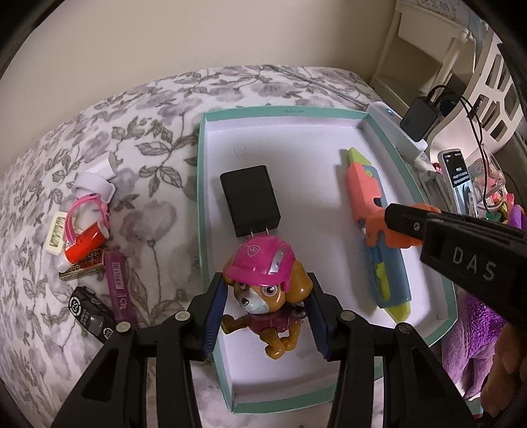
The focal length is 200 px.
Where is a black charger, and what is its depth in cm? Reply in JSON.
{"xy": [249, 201], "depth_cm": 15.9}
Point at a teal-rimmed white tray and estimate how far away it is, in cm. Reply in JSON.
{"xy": [211, 184], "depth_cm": 19.5}
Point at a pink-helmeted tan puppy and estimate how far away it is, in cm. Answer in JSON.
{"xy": [263, 290], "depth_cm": 8.9}
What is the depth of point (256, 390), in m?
0.121
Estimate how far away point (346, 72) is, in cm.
35.6
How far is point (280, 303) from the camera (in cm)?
9.1
